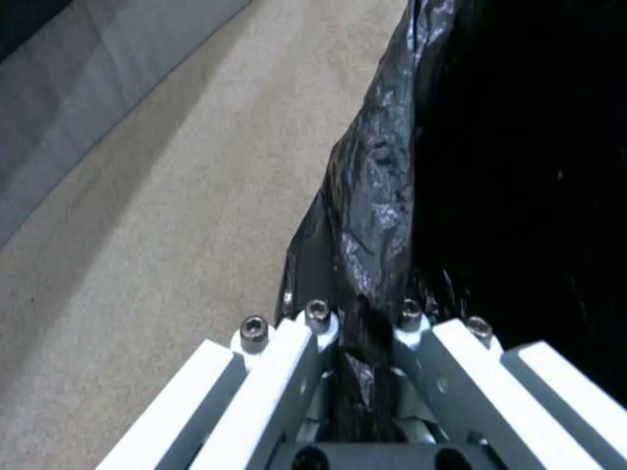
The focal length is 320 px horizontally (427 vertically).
- camera proximity pixel (249, 45) vs pixel (27, 140): Pixel (27, 140).
- camera range to pixel (292, 95): 60.5 cm.
- pixel (328, 124) depth (from camera): 57.4 cm.
- distance camera to pixel (255, 156): 53.7 cm.
